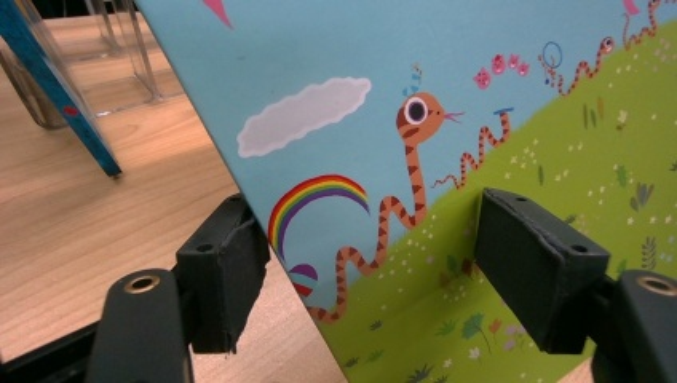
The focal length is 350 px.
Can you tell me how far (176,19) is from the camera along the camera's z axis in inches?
2.39

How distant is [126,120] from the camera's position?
0.874 ft

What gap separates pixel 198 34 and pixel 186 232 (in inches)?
6.32

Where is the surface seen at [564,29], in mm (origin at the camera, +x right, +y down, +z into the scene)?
(57, -42, 88)

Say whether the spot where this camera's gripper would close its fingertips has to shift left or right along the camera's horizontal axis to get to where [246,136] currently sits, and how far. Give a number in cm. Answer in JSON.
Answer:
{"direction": "left", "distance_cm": 2.8}

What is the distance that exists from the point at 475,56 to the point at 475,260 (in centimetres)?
5.2

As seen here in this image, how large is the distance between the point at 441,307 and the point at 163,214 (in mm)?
175

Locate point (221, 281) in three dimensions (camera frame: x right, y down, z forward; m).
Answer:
(-0.022, 0.017, 0.065)

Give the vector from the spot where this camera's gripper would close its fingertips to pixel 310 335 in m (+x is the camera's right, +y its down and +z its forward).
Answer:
(-0.024, 0.061, 0.053)

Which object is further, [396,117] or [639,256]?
[639,256]

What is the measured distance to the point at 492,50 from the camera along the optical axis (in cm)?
8.2

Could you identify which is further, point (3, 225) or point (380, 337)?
point (3, 225)

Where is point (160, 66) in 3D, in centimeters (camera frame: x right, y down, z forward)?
(-17.0, -12.0, 32.7)

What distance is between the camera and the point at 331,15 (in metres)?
0.071

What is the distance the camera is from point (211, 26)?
0.205 ft

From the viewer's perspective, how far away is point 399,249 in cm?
8.5

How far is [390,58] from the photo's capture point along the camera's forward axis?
74 millimetres

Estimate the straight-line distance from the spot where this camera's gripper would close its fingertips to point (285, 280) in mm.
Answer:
91

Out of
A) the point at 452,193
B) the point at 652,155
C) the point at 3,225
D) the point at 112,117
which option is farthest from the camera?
the point at 112,117

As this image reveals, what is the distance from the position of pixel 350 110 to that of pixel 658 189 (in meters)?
0.115

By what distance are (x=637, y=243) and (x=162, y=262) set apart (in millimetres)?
211

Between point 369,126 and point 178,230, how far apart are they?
0.164 m

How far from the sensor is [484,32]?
3.16 inches

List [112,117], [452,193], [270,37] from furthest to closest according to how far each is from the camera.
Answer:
[112,117], [452,193], [270,37]

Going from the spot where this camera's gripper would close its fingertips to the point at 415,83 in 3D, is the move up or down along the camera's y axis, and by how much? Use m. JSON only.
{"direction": "up", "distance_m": 0.032}

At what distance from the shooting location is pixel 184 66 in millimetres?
63

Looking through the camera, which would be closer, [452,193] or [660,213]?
[452,193]
